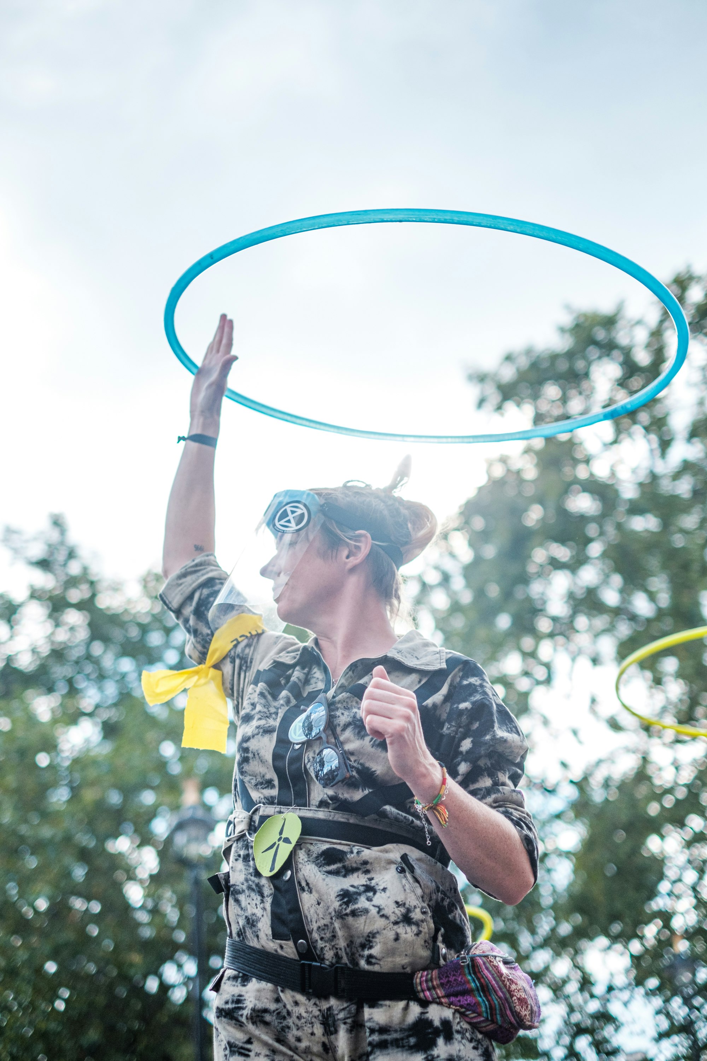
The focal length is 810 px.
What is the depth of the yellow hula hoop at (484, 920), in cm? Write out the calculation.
Edges: (472, 905), (488, 940)
Actual size ≈ 17.0 cm
Apparent size = √((488 - 472)² + (940 - 905)²) = 38 px
Depth = focal length × actual size / apparent size = 810 × 17.0 / 38 = 362.4 cm
